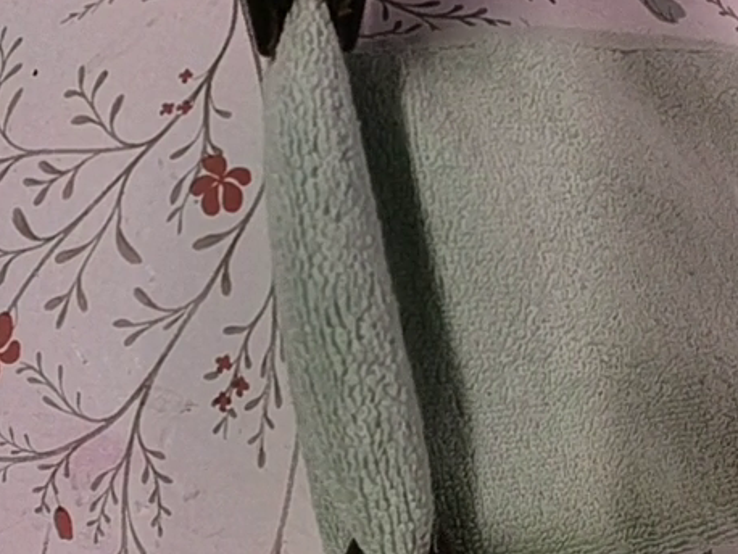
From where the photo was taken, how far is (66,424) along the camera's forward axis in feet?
0.380

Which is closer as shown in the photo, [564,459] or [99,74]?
[564,459]

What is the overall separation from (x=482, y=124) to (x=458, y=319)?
0.146 feet

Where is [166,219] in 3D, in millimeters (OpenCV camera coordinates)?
(-49, -14, 126)

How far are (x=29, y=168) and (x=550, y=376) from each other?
14.0 cm

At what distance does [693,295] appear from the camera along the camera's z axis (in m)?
0.108

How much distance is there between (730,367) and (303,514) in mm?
102

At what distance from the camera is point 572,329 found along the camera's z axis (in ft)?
0.351

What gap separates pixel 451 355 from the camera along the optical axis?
10.6cm

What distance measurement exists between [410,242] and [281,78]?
4.2 cm

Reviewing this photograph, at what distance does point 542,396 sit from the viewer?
0.341 ft

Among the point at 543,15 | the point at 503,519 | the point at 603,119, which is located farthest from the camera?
the point at 543,15

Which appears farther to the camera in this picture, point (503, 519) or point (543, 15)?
point (543, 15)

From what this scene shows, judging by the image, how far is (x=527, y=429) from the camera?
10.2cm

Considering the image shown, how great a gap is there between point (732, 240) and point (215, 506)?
5.35 inches

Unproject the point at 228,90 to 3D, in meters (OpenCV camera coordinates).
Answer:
(-0.037, -0.048, 0.133)

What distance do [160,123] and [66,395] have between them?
0.072 meters

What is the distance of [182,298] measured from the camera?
122mm

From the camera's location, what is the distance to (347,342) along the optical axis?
0.085m

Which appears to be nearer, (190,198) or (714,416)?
(714,416)

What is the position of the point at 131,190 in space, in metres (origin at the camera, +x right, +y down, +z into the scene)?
(-0.059, -0.021, 0.127)

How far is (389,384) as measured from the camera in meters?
0.084

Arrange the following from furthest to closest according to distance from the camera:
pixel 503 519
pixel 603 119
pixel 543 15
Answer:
pixel 543 15 > pixel 603 119 > pixel 503 519
